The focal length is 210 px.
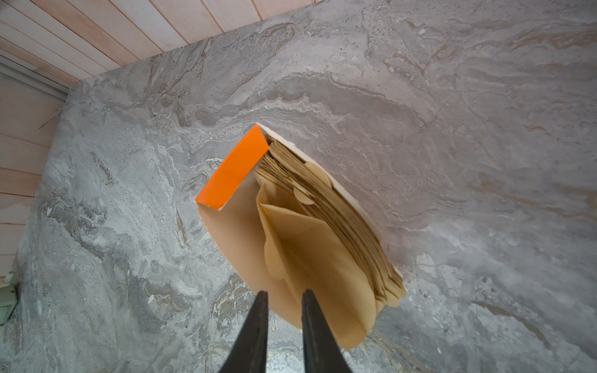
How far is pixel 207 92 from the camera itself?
1.015 feet

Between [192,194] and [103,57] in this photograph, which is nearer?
[192,194]

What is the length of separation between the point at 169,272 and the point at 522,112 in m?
0.378

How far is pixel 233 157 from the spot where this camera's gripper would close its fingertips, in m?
0.072

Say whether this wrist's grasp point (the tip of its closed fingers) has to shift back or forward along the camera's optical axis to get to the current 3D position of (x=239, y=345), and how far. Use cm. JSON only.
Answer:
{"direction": "back", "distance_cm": 3.0}

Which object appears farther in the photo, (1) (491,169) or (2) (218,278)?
(2) (218,278)

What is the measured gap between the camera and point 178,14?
30.7 cm

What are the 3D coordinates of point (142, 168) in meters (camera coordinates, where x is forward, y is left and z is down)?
(0.338, 0.230, -0.022)

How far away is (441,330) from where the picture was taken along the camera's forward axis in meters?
0.149

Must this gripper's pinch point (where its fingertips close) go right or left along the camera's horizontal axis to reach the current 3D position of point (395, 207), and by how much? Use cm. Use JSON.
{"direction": "right", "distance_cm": 9.5}

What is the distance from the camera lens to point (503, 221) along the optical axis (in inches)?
5.81

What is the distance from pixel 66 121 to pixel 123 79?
22.5 cm

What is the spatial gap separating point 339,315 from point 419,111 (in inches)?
6.73

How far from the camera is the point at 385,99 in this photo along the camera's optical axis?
0.199 meters

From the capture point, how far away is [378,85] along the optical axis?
0.205 m

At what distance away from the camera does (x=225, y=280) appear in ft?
0.760

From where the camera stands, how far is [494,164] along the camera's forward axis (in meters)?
0.156

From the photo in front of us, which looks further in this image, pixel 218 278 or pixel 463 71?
pixel 218 278

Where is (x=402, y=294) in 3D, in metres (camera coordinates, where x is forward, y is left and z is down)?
(0.133, -0.076, 0.067)

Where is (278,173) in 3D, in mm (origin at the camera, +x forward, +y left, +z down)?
(119, 4, -5)

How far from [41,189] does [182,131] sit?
460mm

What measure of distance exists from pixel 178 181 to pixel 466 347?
1.096ft

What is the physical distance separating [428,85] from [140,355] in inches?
16.82

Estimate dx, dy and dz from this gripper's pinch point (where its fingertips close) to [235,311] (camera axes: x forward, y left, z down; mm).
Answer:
(124, 50, 77)

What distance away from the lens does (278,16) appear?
0.280 meters

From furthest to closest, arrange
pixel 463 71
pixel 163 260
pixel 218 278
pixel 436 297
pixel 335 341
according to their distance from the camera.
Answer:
pixel 163 260 > pixel 218 278 > pixel 463 71 > pixel 436 297 > pixel 335 341

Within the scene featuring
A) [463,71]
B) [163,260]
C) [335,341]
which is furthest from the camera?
[163,260]
